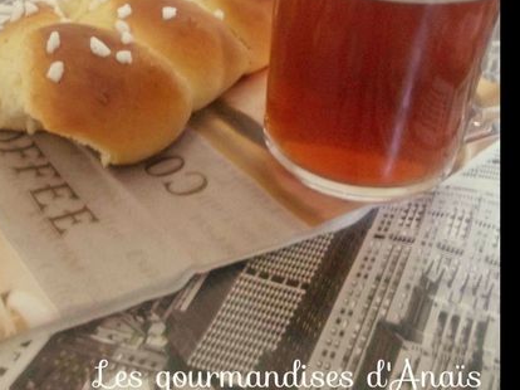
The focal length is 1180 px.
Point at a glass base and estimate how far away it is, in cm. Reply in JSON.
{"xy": [349, 188], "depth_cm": 42.6}
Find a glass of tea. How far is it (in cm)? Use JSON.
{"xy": [378, 40], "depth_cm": 40.1}
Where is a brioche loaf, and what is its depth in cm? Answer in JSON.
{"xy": [128, 47], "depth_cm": 44.8}
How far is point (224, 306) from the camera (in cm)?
38.5
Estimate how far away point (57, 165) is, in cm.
44.5
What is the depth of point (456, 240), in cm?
41.0
